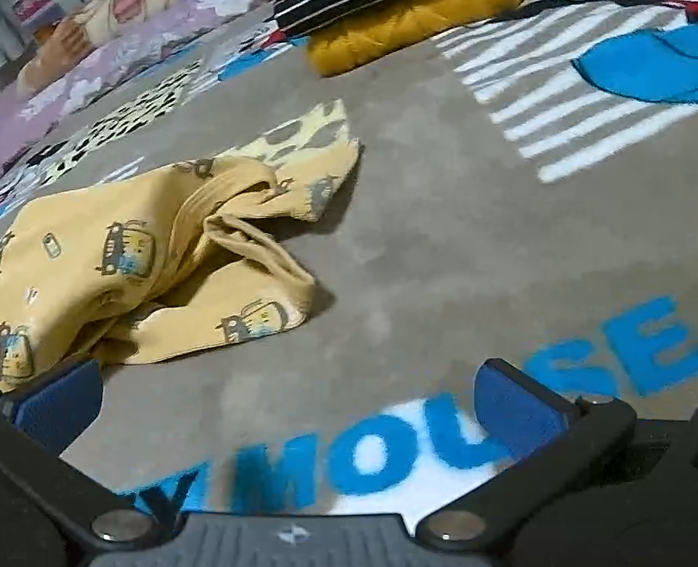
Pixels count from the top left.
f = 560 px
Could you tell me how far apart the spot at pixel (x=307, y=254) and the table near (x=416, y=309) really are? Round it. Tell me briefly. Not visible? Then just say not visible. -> not visible
Using depth, how far is the spot at pixel (x=645, y=54) from the garment near (x=112, y=276)? Roughly is fine. Tell me briefly. Not visible? Then just say not visible. -> Roughly 285 millimeters.
